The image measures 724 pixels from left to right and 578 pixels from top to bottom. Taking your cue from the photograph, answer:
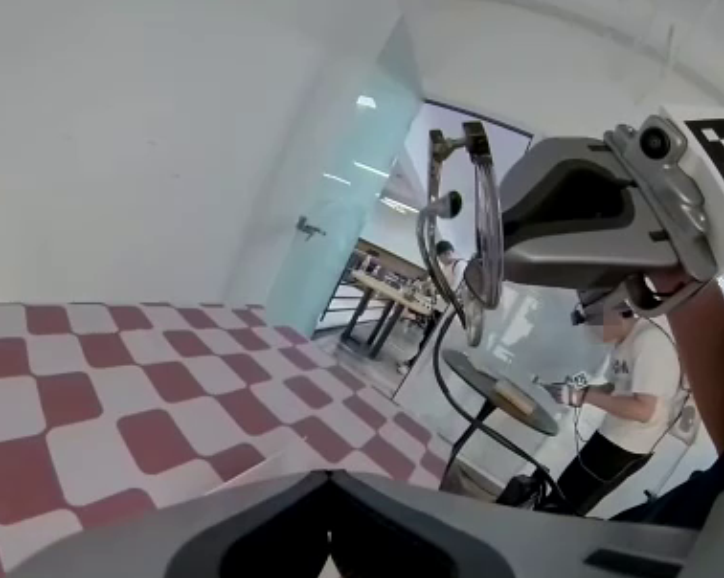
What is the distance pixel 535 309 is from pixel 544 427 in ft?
3.37

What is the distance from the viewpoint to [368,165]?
1.99 m

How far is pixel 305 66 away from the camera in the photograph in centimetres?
117.7

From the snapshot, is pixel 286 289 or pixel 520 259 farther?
pixel 286 289

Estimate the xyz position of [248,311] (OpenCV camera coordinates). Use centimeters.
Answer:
(-28.9, 5.2, 69.8)

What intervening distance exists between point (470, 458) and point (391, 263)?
2154mm

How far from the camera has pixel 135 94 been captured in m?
0.67

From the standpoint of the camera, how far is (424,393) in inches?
91.79

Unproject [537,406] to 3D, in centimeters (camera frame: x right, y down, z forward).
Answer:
(103.3, 65.1, 148.1)

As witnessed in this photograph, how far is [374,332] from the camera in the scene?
141.22 inches

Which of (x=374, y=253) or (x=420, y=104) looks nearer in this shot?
(x=420, y=104)

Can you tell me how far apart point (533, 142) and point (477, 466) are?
2659 mm

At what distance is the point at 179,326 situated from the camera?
46.6 cm

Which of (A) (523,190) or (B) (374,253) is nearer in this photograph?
(A) (523,190)

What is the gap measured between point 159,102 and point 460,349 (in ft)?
7.69

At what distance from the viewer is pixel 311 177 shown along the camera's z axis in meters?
1.59

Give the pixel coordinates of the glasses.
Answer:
[460, 219]

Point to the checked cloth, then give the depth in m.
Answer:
(96, 410), 0.216 m

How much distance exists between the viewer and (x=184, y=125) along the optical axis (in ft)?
2.84
